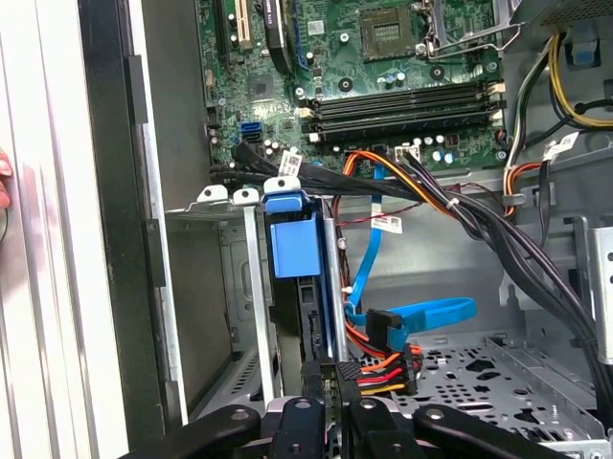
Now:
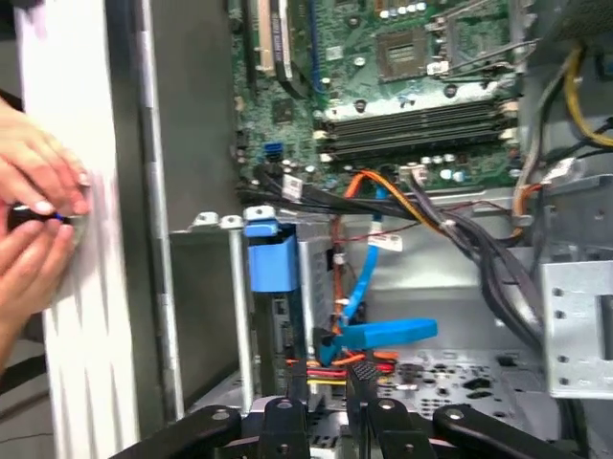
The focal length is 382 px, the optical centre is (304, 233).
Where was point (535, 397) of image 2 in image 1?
[541, 371]
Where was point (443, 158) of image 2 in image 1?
[434, 139]
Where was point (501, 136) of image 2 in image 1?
[492, 116]
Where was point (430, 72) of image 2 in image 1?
[417, 52]
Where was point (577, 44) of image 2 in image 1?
[556, 30]
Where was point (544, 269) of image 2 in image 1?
[596, 233]
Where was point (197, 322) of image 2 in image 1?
[185, 324]
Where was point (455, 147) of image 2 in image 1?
[444, 129]
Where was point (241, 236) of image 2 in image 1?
[255, 214]
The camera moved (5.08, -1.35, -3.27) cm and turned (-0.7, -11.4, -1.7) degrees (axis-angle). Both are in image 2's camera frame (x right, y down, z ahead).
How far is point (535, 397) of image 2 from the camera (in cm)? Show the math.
Same point in image 1: (541, 371)
Lens distortion: small
With the camera's turn undone = (541, 371) rotated by (0.7, 11.4, 1.7) degrees = (656, 397)
Shift in x = 656 - 535 = 121 px
Pixels from centre = 656 - 304 = 352 px
Depth = (focal length × move right - pixels from centre × move ahead) / shift = (382 × 5.08 - 352 × (-3.27)) / 121 = (1940.56 - (-1151.04)) / 121 = 3091.6 / 121 = 25.6 cm
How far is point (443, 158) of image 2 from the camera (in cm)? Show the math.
Same point in image 1: (434, 139)
Lens distortion: small
With the camera's turn undone = (434, 139) rotated by (0.7, 11.4, 1.7) degrees = (530, 130)
Shift in x = 530 - 443 = 87 px
Pixels from centre = 530 - 304 = 226 px
Depth = (focal length × move right - pixels from centre × move ahead) / shift = (382 × 5.08 - 226 × (-3.27)) / 87 = (1940.56 - (-739.02)) / 87 = 2679.58 / 87 = 30.8 cm
